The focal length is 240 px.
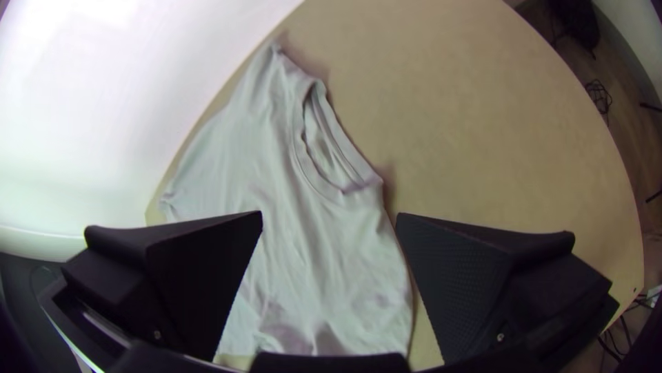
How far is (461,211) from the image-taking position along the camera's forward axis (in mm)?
226

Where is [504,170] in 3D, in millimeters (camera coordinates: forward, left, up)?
(205, -189, -14)

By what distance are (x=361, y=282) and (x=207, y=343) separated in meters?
0.25

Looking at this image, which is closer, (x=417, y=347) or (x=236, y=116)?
(x=417, y=347)

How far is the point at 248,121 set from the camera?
424 millimetres

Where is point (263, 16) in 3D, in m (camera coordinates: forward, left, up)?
(0.413, 0.136, 0.291)

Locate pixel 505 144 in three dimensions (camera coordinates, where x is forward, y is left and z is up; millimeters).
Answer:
(208, -192, 15)

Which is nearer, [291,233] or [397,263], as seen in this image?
[397,263]

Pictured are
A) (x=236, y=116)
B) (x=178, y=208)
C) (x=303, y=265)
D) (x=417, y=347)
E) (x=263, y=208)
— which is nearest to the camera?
(x=417, y=347)

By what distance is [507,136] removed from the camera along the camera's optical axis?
0.678 ft

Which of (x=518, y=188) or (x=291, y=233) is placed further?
(x=291, y=233)

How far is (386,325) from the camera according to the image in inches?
9.59

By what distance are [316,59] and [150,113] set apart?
1.443 feet

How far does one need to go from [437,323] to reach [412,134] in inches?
8.91

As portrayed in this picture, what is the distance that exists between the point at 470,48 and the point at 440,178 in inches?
6.59

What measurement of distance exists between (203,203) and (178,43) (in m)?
0.35

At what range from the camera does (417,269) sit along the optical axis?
90 millimetres

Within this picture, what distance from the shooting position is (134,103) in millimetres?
407

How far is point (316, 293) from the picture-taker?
30.3 centimetres

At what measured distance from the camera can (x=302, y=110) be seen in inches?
14.07

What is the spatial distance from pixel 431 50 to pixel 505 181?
0.602ft

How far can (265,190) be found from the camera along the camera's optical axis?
37.8cm

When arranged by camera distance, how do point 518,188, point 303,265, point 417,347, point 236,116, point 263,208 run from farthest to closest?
1. point 236,116
2. point 263,208
3. point 303,265
4. point 417,347
5. point 518,188
